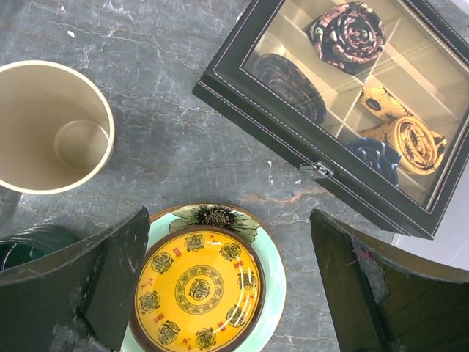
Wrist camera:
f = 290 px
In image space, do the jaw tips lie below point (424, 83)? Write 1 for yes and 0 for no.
1.
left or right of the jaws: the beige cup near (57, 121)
I'd say left.
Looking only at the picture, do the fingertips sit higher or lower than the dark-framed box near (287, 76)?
In the picture, the fingertips appear lower than the dark-framed box near (287, 76).
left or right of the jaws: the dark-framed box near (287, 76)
I'd say right.
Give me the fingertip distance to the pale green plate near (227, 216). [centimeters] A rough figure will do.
Something like 17 centimeters.
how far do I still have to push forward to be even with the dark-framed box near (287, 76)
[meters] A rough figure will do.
Close to 0.19 meters.
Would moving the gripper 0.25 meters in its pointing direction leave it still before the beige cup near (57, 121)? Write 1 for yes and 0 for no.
0
